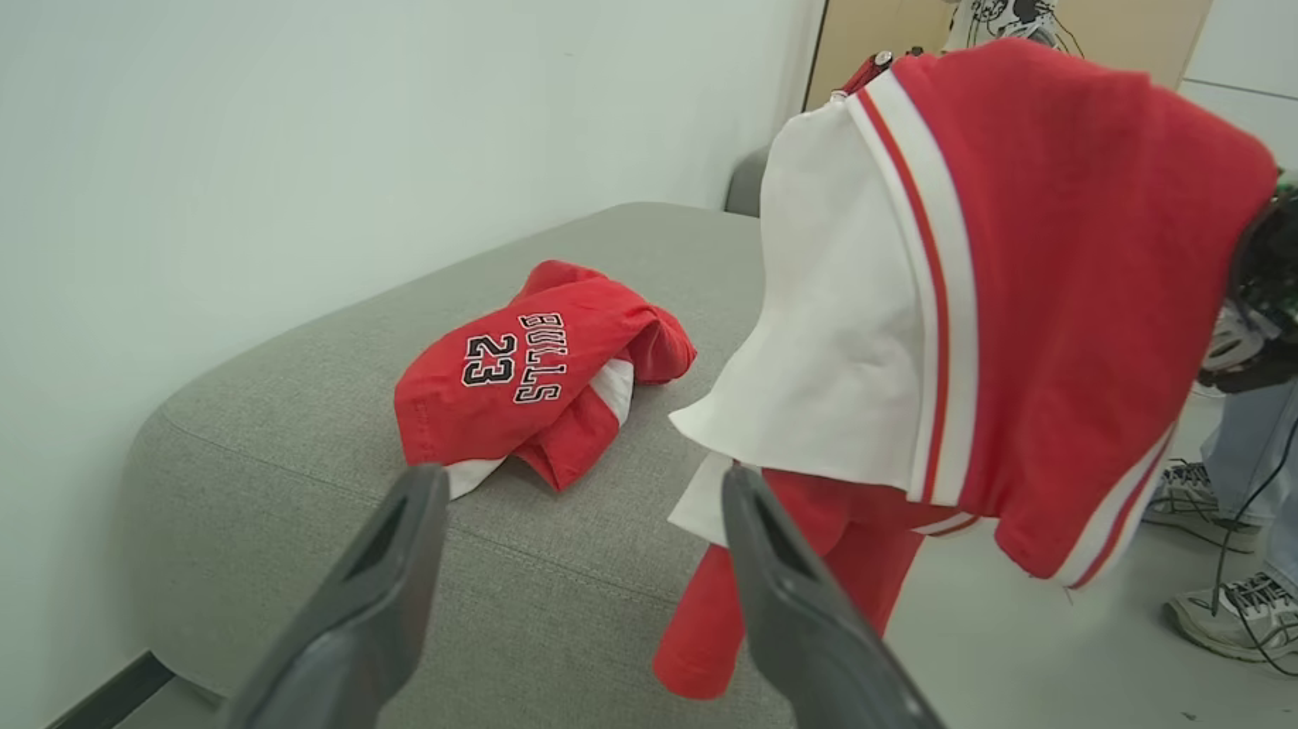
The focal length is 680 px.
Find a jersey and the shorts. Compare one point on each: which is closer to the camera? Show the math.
Jersey: at (519, 376), depth ≈ 37.8 cm
Shorts: at (1014, 291), depth ≈ 20.1 cm
Compare the depths: 20.1 < 37.8
Closer: shorts
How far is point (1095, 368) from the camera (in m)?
0.19
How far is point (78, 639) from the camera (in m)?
0.54
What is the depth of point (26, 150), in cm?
40.1
